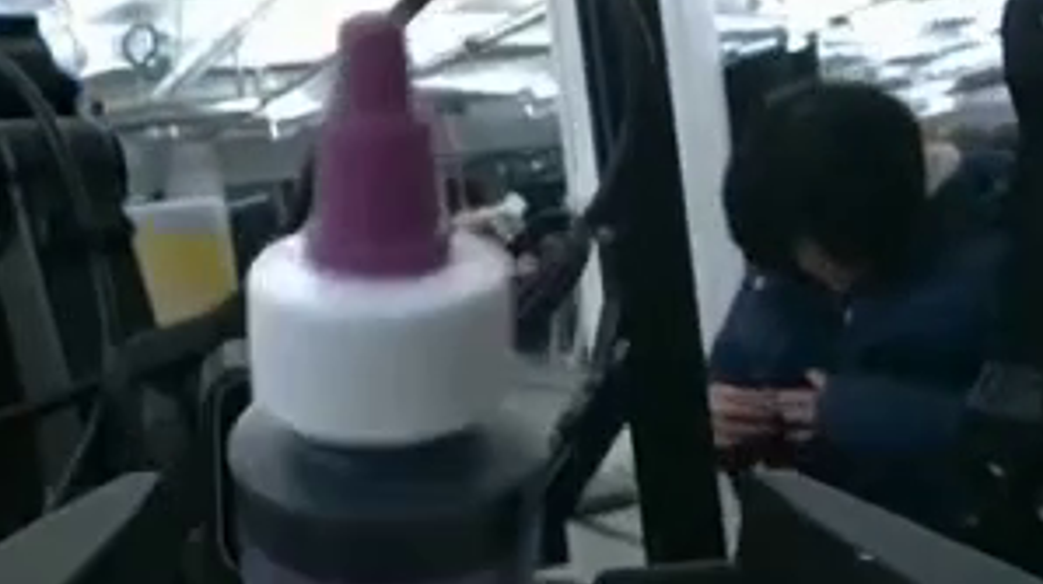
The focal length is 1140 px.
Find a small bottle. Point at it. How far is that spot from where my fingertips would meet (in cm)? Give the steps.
Where the fingertips would meet: at (465, 513), depth: about 11.0 cm
Small bottle: at (386, 459), depth: about 11.6 cm
Ahead = object depth - fingertip depth = 11.6 - 11.0 = 0.6 cm
Right of the fingertips: about -0.7 cm
Down from the fingertips: about -0.4 cm
Straight-line distance = sqrt(ahead^2 + right^2 + down^2) = sqrt(0.6^2 + (-0.7)^2 + (-0.4)^2) = 1.0 cm
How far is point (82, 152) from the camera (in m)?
0.39
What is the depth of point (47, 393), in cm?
36.4
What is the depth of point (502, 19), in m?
4.63
